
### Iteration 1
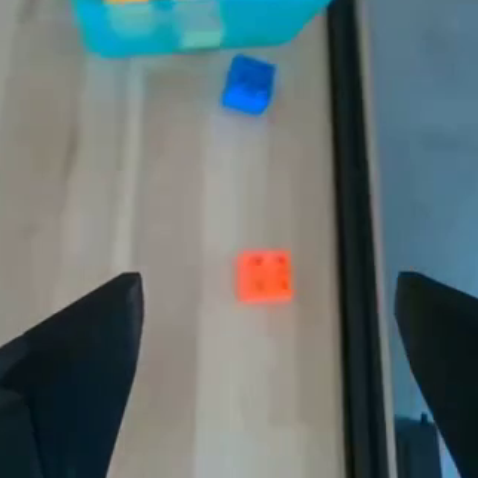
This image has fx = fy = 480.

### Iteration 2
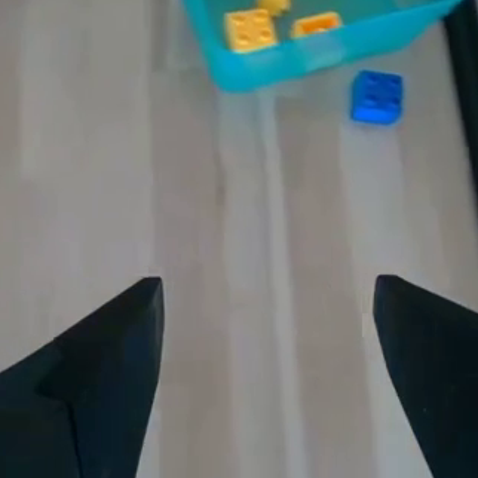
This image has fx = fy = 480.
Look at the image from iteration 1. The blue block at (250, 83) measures 35 millimeters across.
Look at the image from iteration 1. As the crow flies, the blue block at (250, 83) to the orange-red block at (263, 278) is 142 millimeters.
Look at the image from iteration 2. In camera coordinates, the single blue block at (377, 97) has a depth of 350 millimeters.
